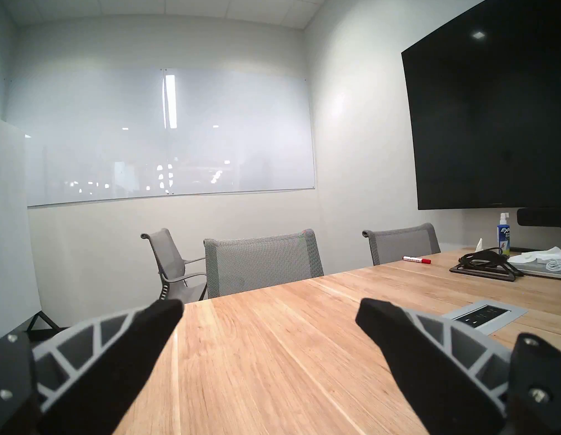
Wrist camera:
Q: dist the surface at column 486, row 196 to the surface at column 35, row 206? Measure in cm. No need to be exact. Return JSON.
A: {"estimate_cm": 325}
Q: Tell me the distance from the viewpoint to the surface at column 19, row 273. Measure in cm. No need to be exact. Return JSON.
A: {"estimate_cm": 165}
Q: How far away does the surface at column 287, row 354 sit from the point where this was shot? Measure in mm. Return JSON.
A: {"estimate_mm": 461}
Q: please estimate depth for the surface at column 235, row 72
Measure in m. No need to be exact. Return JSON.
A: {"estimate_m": 2.69}
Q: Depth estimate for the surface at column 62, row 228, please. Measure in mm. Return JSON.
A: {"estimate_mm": 2138}
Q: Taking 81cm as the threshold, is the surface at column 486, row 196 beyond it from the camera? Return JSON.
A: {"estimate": true}
